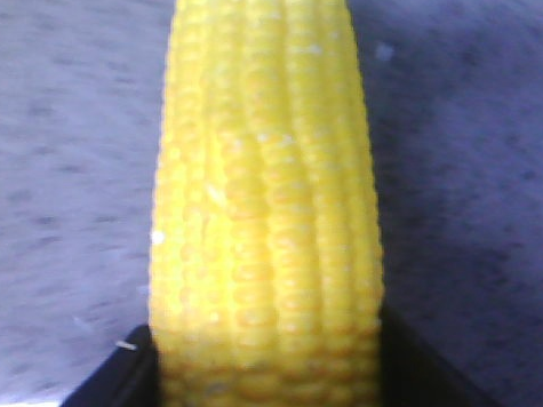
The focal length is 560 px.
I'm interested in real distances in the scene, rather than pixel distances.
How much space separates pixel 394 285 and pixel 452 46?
71 millimetres

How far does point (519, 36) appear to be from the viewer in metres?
0.17

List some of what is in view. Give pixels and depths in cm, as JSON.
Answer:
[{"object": "corn", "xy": [264, 214], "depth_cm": 9.1}]

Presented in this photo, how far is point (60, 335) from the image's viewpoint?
0.16 meters

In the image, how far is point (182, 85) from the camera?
0.349 feet

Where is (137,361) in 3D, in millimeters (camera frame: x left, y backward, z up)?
(23, -96, -27)

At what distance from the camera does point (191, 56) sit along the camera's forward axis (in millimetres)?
107

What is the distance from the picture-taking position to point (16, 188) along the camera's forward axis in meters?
0.16

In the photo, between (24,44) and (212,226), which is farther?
(24,44)

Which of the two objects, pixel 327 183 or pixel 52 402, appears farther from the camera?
pixel 52 402

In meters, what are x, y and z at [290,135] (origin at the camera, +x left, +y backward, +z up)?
(-0.003, -0.096, 0.012)

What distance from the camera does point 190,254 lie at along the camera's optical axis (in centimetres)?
9.4

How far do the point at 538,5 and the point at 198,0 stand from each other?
0.355 ft

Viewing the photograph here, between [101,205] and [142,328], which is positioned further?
[101,205]

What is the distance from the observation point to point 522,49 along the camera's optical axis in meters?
0.17

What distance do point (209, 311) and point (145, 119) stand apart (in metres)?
0.09

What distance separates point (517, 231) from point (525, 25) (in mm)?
59

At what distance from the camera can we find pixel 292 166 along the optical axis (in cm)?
9.4
